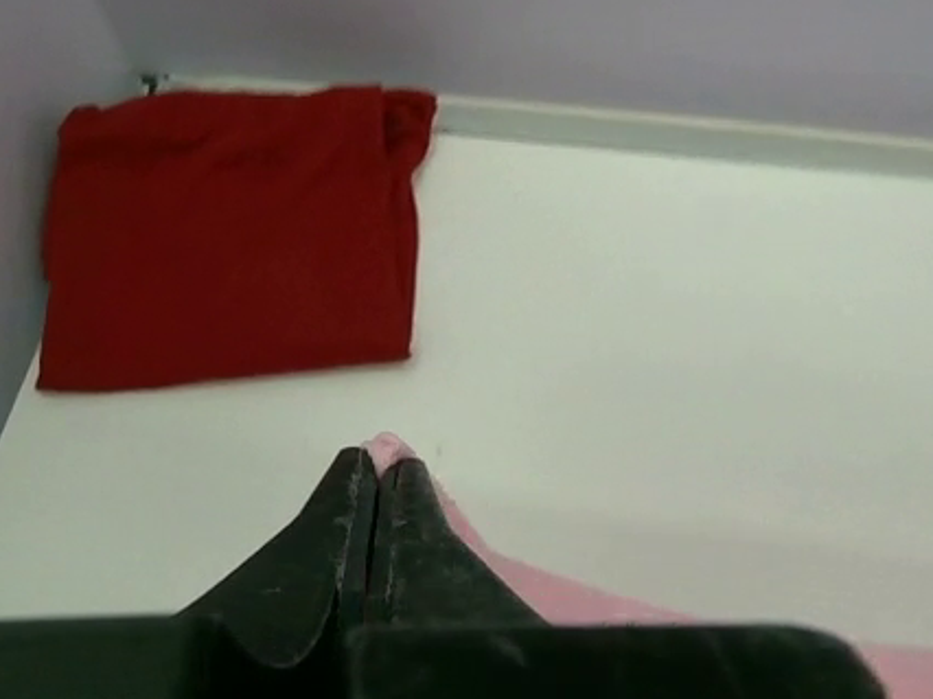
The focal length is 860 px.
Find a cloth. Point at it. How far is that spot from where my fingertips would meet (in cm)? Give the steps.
Where the fingertips would meet: at (388, 474), depth ≈ 14.9 cm
Cloth: at (228, 237), depth ≈ 56.0 cm
Forward = object depth − fingertip depth = 56.0 − 14.9 = 41.1 cm
Right of the fingertips ≈ -12.1 cm
Down from the fingertips ≈ -11.0 cm
Total distance = √(forward² + right² + down²) = √(41.1² + (-12.1)² + (-11.0)²) = 44.2 cm
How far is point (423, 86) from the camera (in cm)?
63.8
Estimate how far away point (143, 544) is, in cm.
50.0
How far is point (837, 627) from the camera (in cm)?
44.6
